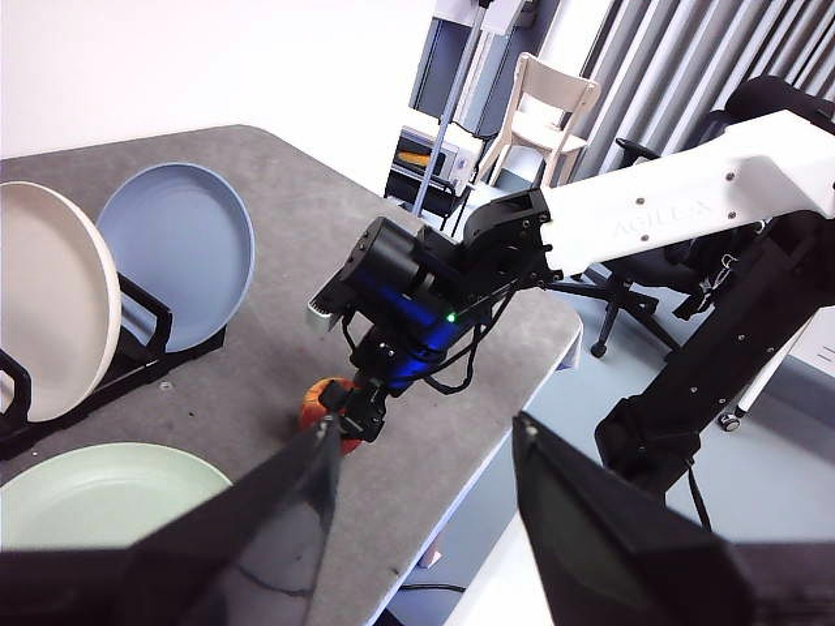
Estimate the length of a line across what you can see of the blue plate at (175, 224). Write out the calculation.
Actual size ≈ 18.5 cm
Edge pixels: (141, 172), (230, 317)
Size in the image = √((230 - 141)² + (317 - 172)²) = 170 px
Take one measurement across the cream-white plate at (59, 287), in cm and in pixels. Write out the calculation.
Actual size ≈ 17.8 cm
Edge pixels: (60, 196), (60, 415)
Size in the image = 415 - 196 = 219 px
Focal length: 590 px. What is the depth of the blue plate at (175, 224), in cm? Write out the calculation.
Distance from the camera = focal length · actual size / size in the image = 590 · 18.5 / 170 = 64.2 cm
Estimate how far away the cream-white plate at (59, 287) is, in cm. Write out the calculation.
Distance from the camera = focal length · actual size / size in the image = 590 · 17.8 / 219 = 48.0 cm
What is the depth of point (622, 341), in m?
2.68
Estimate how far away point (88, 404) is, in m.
0.54
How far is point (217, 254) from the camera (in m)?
0.62
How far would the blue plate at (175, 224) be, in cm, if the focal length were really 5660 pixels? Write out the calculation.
Distance from the camera = focal length · actual size / size in the image = 5660 · 18.5 / 170 = 615.9 cm
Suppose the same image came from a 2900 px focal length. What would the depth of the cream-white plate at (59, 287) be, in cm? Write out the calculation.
Distance from the camera = focal length · actual size / size in the image = 2900 · 17.8 / 219 = 235.7 cm
